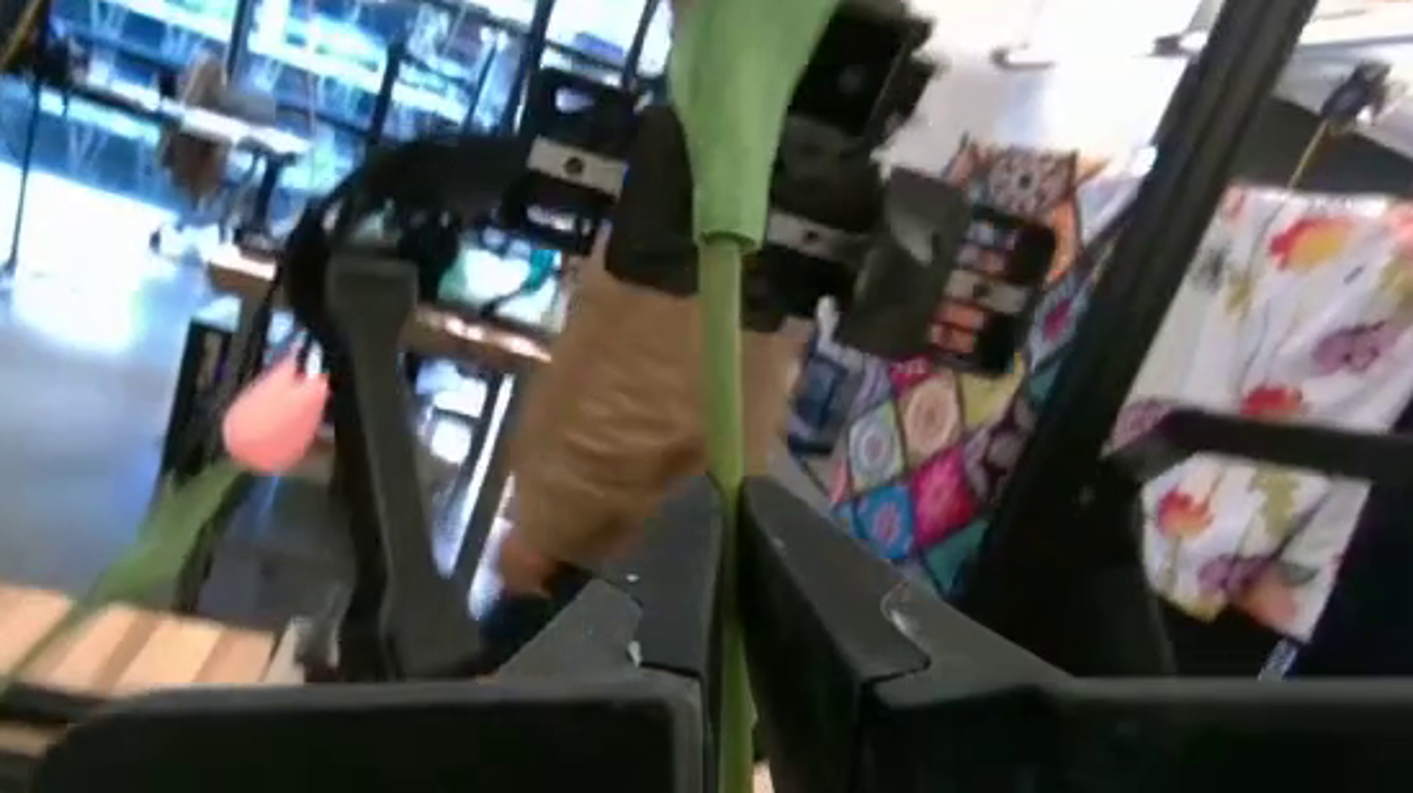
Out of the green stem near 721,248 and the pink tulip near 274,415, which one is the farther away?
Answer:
pink tulip
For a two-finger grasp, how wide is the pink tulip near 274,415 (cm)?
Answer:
3.6
